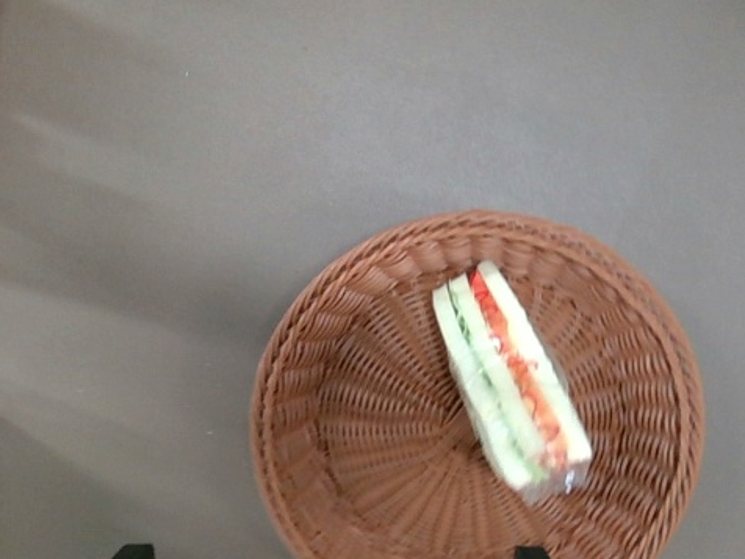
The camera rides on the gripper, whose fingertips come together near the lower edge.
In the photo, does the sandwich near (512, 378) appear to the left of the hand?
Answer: No
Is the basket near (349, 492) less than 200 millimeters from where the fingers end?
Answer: No
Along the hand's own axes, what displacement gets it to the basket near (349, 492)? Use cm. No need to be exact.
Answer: 1 centimeter left, 9 centimeters down and 28 centimeters forward
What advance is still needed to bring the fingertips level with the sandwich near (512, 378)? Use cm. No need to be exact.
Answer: 19 centimeters
